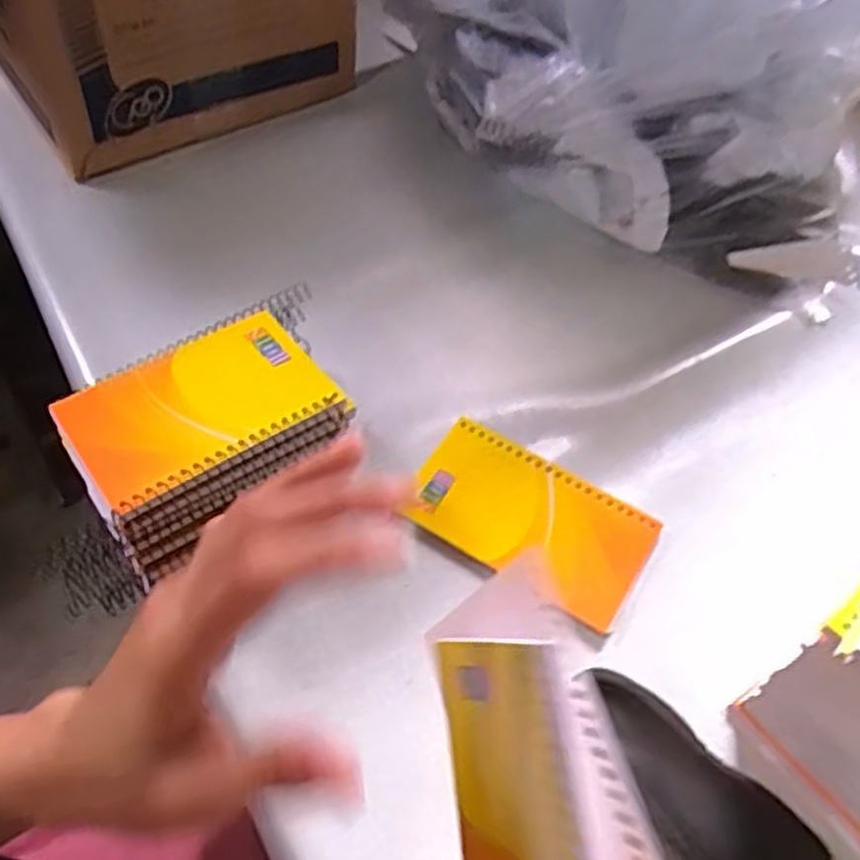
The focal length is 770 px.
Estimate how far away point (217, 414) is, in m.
0.397
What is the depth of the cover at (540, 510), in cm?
44.1
